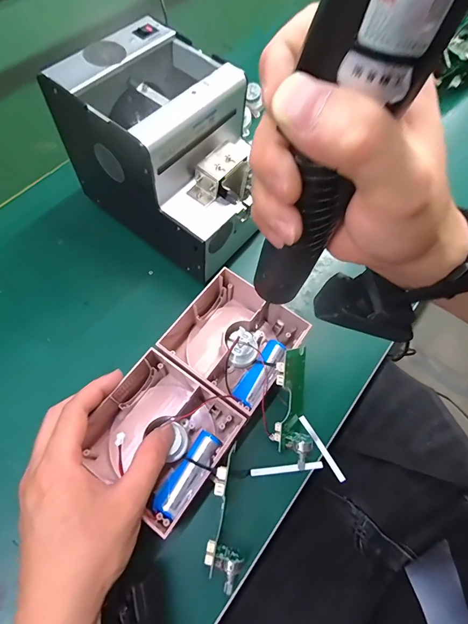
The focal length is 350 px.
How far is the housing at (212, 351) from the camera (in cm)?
33.1
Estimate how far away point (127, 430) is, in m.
0.26
